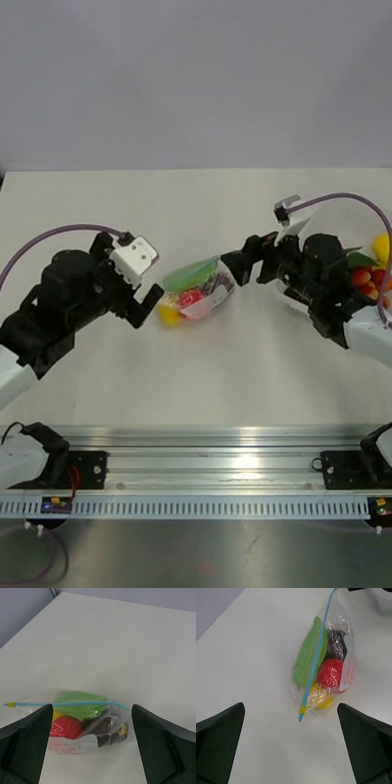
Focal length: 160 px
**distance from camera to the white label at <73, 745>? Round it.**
10 inches

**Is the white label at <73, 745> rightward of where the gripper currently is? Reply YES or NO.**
NO

